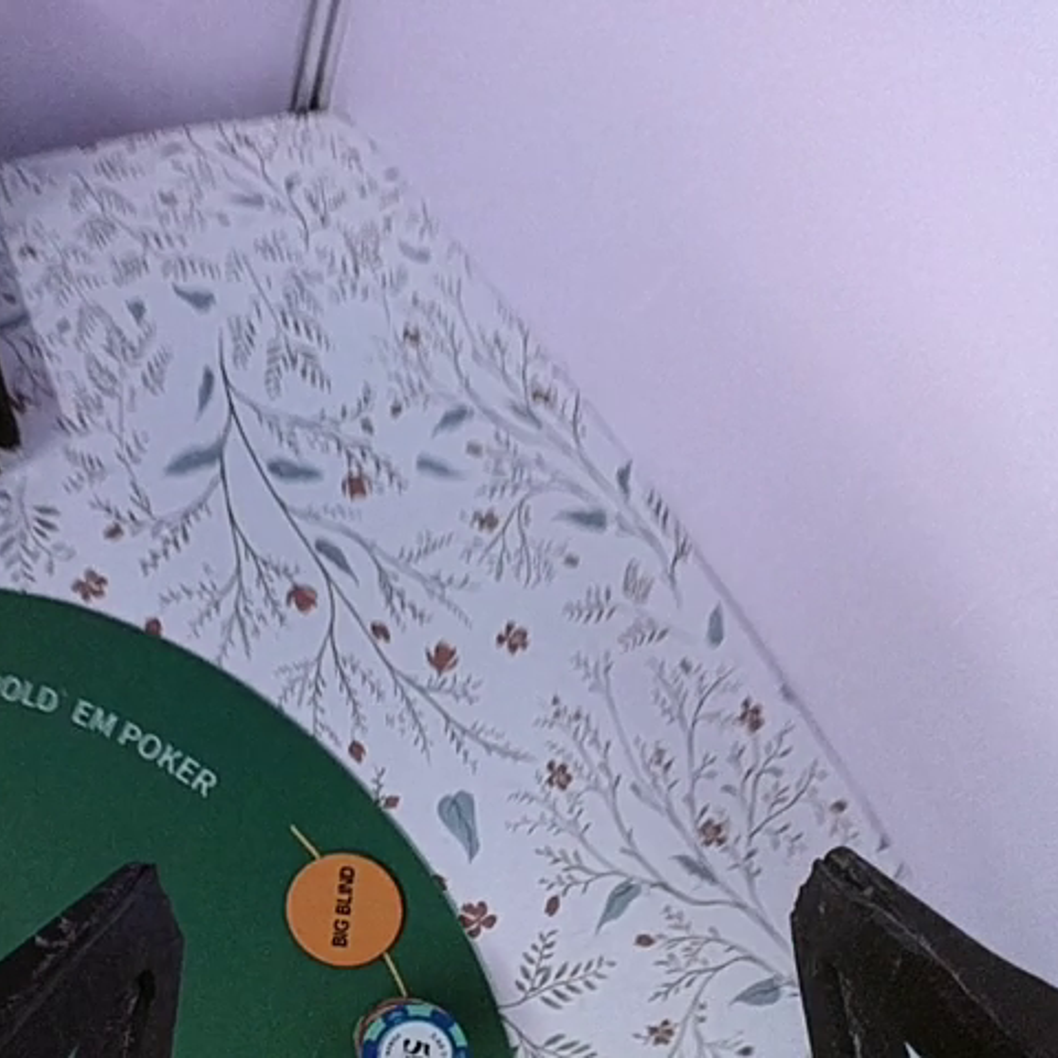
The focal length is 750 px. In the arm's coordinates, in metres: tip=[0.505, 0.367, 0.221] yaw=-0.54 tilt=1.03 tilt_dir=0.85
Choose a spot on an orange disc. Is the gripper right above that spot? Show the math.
Orange disc: at (344, 898)
Spot straight below the gripper: (330, 934)
Gap right in the image ~ 0.005 m
Gap up in the image ~ 0.016 m
Image right, in the arm's axes = (cos(yaw), sin(yaw)) = (cos(-0.54), sin(-0.54)) = (0.858, -0.514)
Image up, in the arm's axes = (-sin(yaw), cos(yaw)) = (0.514, 0.858)
Move = gap right * image right + gap up * image up = 0.005 * (0.858, -0.514) + 0.016 * (0.514, 0.858) = (0.013, 0.011) m
New position = tip + move = (0.505, 0.367) + (0.013, 0.011) = (0.518, 0.378) m
Length of the move = sqrt(0.013**2 + 0.011**2) = 0.017 m
Lined up (within 0.02 m)? 0.017 < 0.02, so yes
